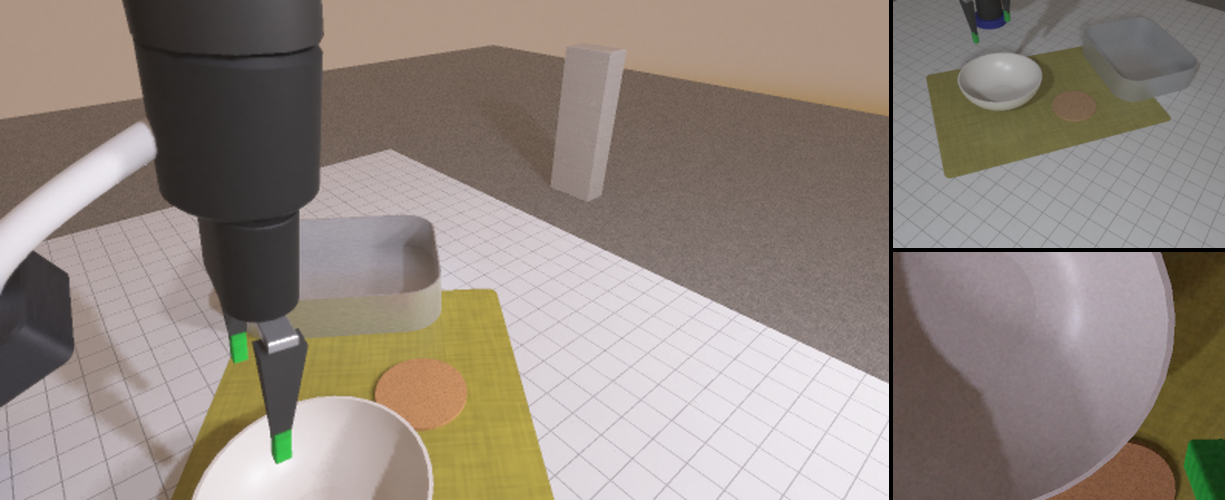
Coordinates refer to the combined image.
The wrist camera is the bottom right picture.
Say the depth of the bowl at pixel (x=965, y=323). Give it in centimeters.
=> 25.2cm
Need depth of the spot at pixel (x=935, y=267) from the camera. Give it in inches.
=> 9.2in
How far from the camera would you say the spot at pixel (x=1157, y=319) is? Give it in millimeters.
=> 223mm
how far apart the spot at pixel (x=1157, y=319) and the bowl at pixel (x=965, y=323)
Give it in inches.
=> 3.6in
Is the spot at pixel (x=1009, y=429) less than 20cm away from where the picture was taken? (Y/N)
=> N
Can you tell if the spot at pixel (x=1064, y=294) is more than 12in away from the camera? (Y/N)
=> N
